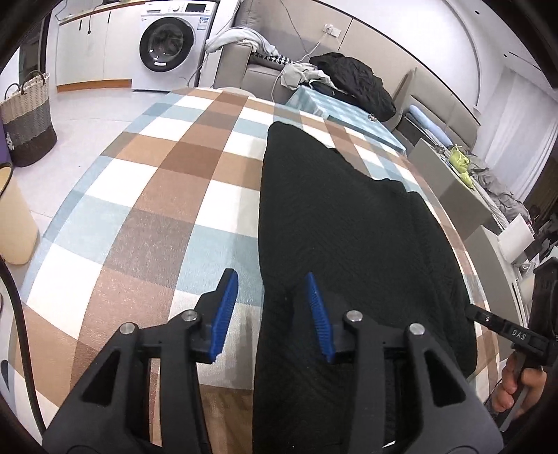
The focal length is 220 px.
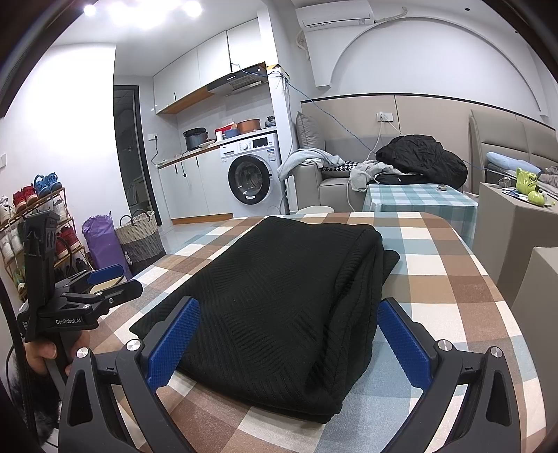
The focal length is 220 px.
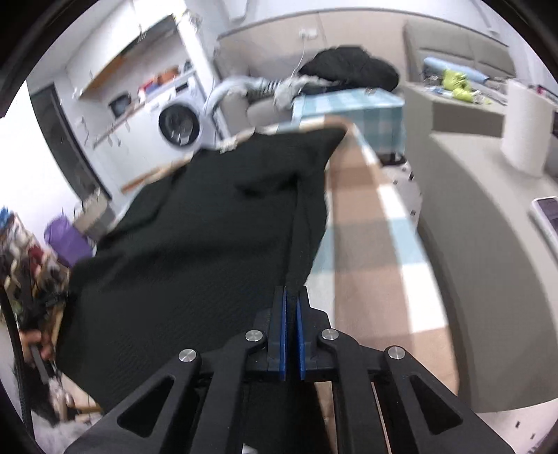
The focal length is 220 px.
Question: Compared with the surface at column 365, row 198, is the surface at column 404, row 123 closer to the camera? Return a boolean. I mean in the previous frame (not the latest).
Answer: false

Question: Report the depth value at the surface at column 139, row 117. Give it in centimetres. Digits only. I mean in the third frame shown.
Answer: 173.6

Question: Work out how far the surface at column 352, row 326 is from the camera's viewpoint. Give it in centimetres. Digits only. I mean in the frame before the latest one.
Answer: 20.7

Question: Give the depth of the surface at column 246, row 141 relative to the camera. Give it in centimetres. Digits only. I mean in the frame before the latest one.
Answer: 203.9

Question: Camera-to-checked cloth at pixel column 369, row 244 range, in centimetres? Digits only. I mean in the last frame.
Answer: 22.3

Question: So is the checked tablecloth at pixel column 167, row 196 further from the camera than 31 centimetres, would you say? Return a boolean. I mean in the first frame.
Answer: false

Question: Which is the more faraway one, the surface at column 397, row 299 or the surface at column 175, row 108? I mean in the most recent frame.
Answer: surface at column 175, row 108

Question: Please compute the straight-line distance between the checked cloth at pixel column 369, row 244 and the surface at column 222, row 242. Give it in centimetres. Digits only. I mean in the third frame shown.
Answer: 17.8

